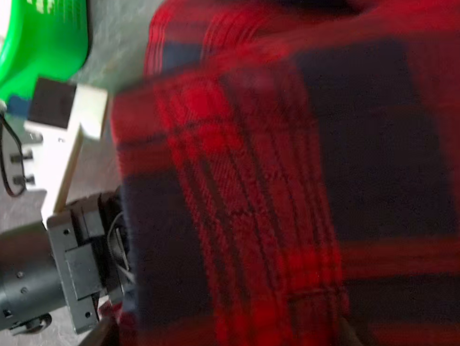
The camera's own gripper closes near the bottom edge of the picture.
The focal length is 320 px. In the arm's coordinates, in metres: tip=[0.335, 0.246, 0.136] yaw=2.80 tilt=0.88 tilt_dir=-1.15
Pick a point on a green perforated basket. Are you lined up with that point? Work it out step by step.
Green perforated basket: at (45, 48)
Where the gripper would land if lowered vertically: (352, 264)
Gap right in the picture ~ -0.287 m
Gap up in the picture ~ 0.186 m
Picture right, in the arm's axes = (cos(yaw), sin(yaw)) = (cos(2.80), sin(2.80)) = (-0.942, 0.335)
Picture up, in the arm's axes = (-sin(yaw), cos(yaw)) = (-0.335, -0.942)
Move = gap right * picture right + gap up * picture up = -0.287 * (-0.942, 0.335) + 0.186 * (-0.335, -0.942) = (0.208, -0.271) m
Target = tip + move = (0.335, 0.246) + (0.208, -0.271) = (0.543, -0.025) m
Distance to move = sqrt(0.208**2 + (-0.271)**2) = 0.342 m
Lined up (within 0.02 m)? 0.342 >= 0.02, so no
